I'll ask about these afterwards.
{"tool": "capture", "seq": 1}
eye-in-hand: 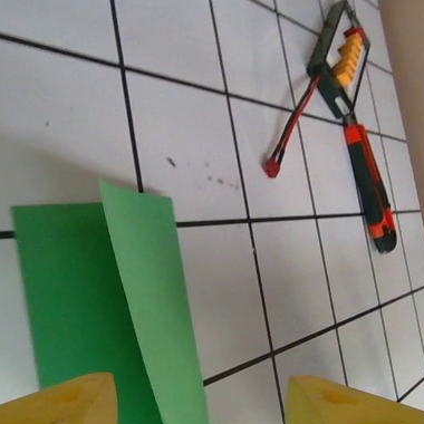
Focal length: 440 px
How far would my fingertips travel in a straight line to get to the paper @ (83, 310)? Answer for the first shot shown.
Around 14.3 centimetres.
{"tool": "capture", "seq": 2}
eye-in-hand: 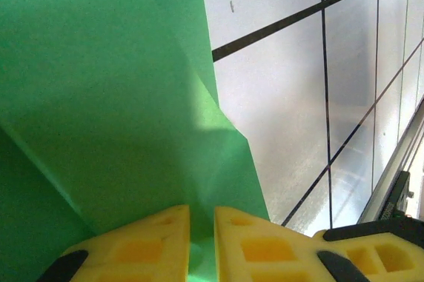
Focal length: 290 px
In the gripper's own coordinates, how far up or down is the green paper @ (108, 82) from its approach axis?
Up: 4.9 centimetres.
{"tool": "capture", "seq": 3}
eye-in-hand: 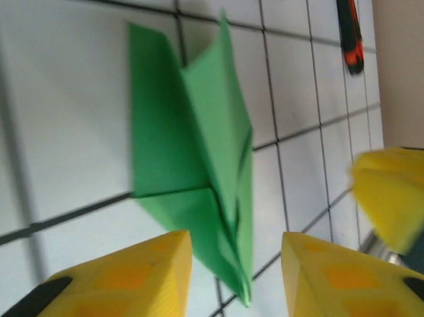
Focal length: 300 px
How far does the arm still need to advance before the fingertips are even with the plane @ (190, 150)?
Around 9.9 centimetres.
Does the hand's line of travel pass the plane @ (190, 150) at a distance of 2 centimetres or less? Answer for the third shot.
No.
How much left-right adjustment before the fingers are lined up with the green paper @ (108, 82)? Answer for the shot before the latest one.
Left: 2.1 centimetres.
